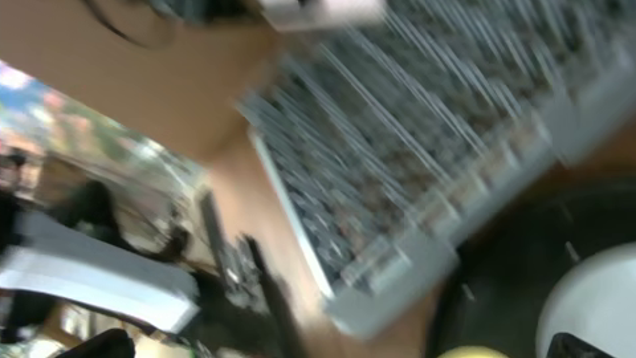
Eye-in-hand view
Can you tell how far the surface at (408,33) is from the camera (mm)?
699 mm
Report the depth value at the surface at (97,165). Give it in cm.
268.2 cm
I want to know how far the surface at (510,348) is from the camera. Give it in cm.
41.0 cm
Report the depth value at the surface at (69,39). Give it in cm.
80.8 cm
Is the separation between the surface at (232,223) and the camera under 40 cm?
no
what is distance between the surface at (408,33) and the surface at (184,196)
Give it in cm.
261.6 cm
